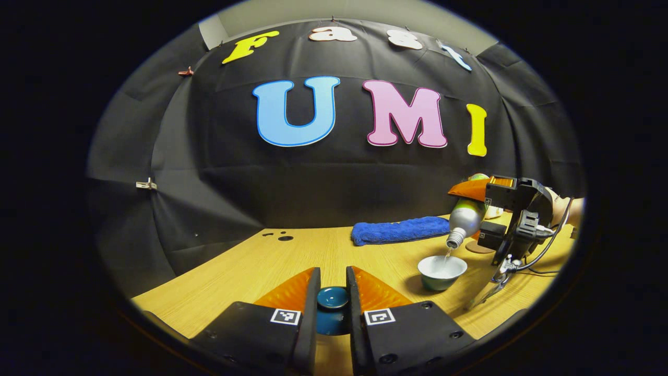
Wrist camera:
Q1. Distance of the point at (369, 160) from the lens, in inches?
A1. Depth: 23.8 inches.

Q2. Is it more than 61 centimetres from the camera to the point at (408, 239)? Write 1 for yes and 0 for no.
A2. 0

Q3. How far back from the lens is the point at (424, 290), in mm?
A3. Around 198 millimetres.

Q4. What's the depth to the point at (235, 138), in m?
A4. Approximately 0.517 metres.

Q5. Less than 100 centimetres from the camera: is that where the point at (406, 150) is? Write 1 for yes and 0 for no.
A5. 1

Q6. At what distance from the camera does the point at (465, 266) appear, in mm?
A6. Approximately 171 millimetres.

